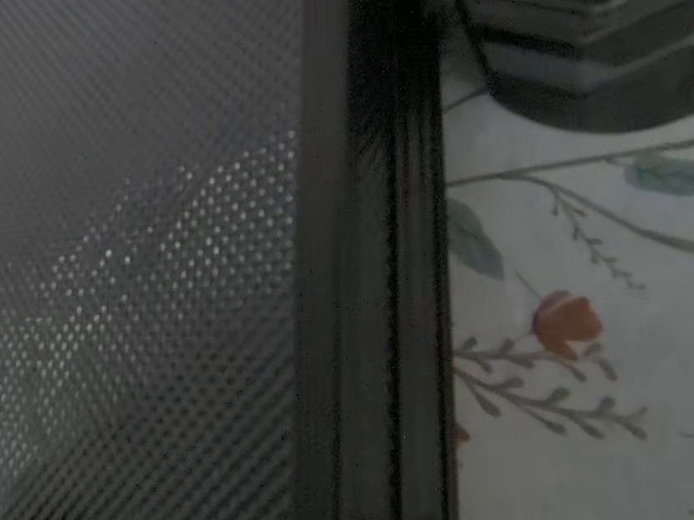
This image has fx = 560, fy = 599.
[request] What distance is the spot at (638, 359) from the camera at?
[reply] approximately 12.0 centimetres
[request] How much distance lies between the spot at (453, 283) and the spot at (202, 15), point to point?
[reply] approximately 7.6 centimetres
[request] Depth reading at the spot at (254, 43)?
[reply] approximately 9.1 centimetres
